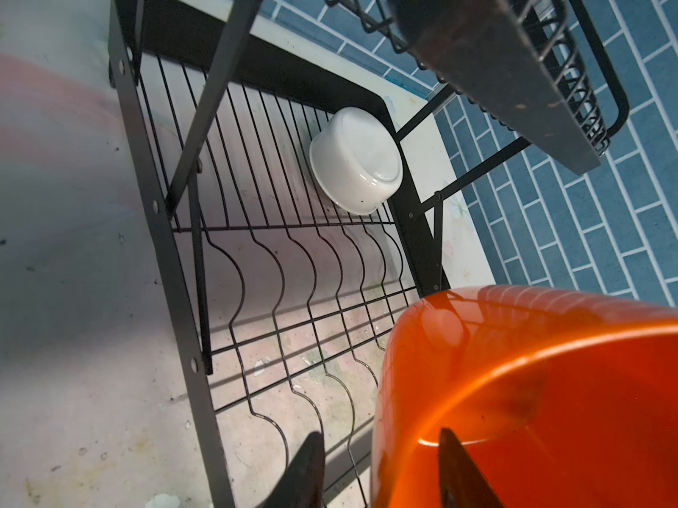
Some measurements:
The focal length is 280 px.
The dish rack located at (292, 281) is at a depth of 27.9 cm.
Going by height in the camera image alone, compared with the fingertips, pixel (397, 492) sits lower.
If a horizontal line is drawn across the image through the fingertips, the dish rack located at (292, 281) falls above it.
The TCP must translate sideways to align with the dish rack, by 8.6 cm left.
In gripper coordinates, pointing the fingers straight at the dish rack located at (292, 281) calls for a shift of 8.6 cm left and 4.6 cm down.
